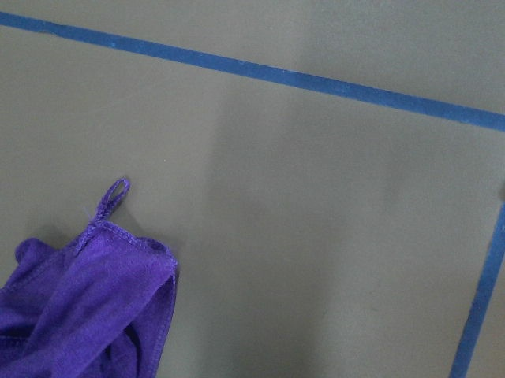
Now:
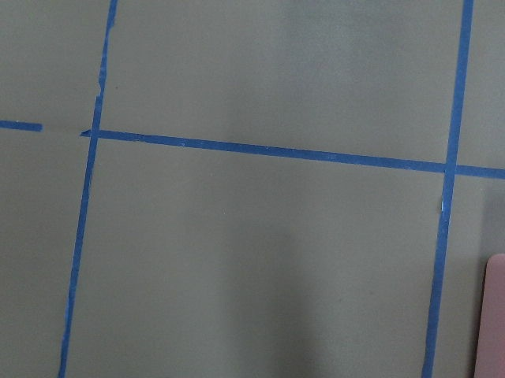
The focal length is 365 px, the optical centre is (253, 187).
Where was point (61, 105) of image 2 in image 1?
out of view
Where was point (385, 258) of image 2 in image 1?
[404, 259]
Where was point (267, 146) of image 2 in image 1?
[242, 61]
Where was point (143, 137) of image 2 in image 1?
[53, 27]
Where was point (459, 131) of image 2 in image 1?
out of view
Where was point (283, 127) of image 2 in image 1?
[272, 31]
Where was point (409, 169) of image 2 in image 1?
[467, 123]
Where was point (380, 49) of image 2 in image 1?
out of view
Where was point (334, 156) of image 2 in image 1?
[348, 88]
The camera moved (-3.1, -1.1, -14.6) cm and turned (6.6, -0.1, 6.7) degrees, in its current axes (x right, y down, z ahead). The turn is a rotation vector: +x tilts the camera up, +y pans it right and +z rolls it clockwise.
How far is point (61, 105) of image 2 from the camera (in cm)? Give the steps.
Same point in image 1: out of view, so can't triangulate
Estimated depth ≈ 45.0 cm
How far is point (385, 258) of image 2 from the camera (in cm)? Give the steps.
Same point in image 1: (404, 259)
Lens distortion: small
Corrected for the turn = (404, 259) rotated by (-6.6, 0.1, -6.7) degrees = (419, 285)
Parallax in x = 419 - 385 = 34 px
Pixels from centre = 419 - 253 = 166 px
Depth = (focal length × move right - pixels from centre × move ahead) / parallax = (365 × (-3.1) - 166 × (-14.6)) / 34 = (-1131.5 - (-2423.6)) / 34 = 1292.1 / 34 = 38.0 cm
